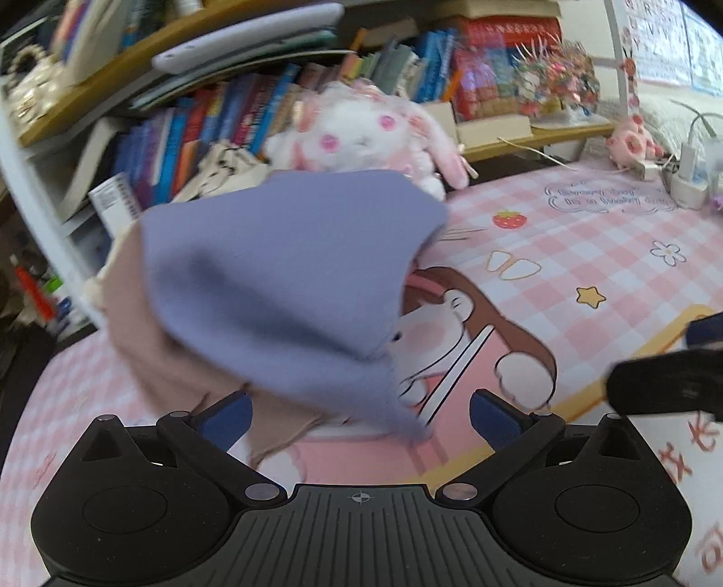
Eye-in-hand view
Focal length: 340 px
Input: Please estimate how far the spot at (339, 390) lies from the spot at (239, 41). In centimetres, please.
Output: approx. 37.3 centimetres
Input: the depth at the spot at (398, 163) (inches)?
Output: approx. 12.8 inches
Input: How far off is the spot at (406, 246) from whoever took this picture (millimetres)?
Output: approx. 199 millimetres
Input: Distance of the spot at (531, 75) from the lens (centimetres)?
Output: approx. 37.5 centimetres
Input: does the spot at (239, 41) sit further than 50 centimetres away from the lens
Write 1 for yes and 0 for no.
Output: 0
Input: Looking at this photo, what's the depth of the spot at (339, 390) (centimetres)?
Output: approx. 18.5 centimetres
